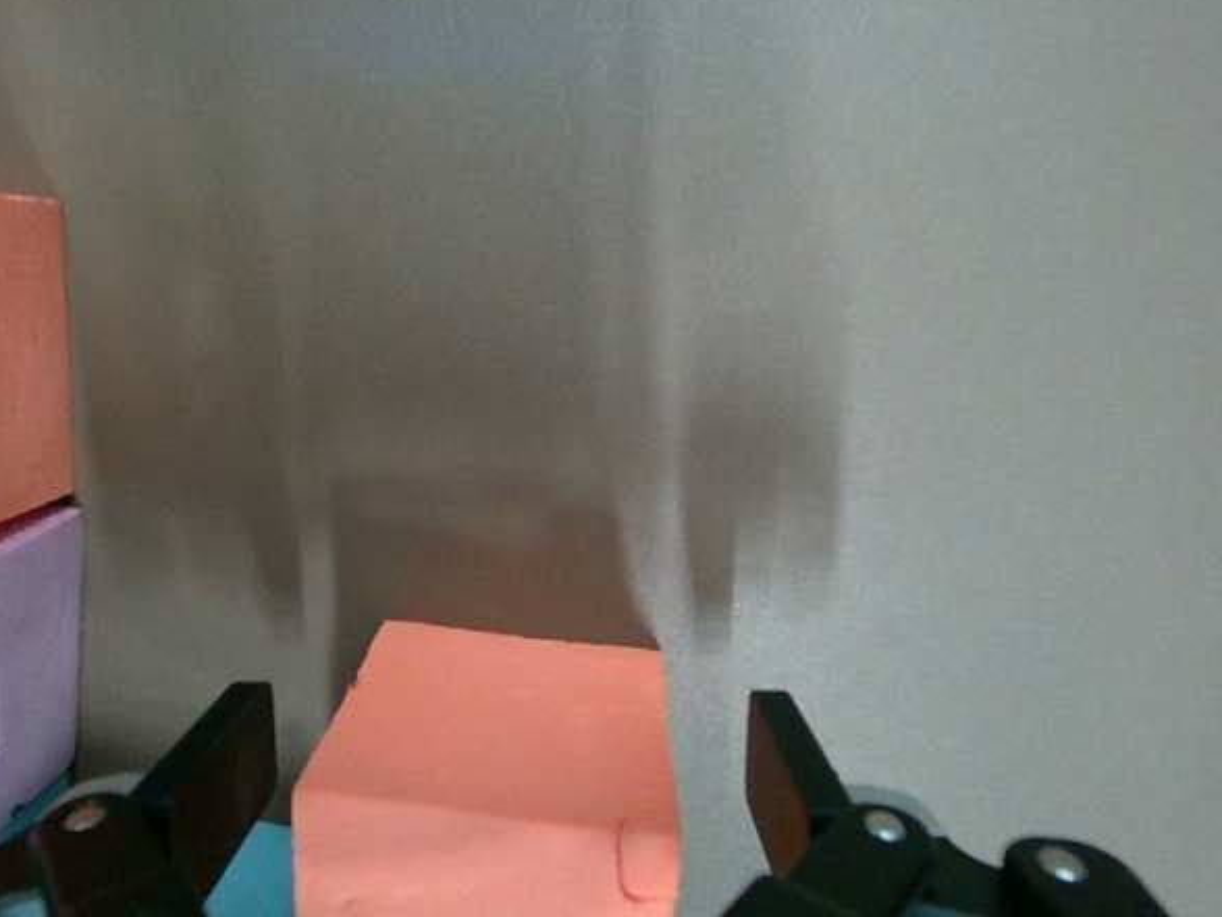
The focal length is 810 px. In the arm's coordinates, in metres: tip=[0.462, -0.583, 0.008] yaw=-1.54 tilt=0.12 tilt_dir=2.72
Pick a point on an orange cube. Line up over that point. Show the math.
Orange cube: pixel (495, 772)
Going straight down, the gripper lands at: (513, 731)
Gap right in the image: about 0.002 m
Gap up in the image: about 0.016 m, ignoring height (the point only appears below the landing spot because of the viewpoint)
Image right, in the arm's axes = (cos(yaw), sin(yaw)) = (cos(-1.54), sin(-1.54)) = (0.031, -1.000)
Image up, in the arm's axes = (-sin(yaw), cos(yaw)) = (1.000, 0.031)
Move = gap right * image right + gap up * image up = 0.002 * (0.031, -1.000) + 0.016 * (1.000, 0.031) = (0.016, -0.002) m
New position = tip + move = (0.462, -0.583) + (0.016, -0.002) = (0.478, -0.585) m
Distance to move = sqrt(0.016^2 + (-0.002)^2) = 0.016 m
Already lined up (within 0.02 m)? 0.016 < 0.02, so yes
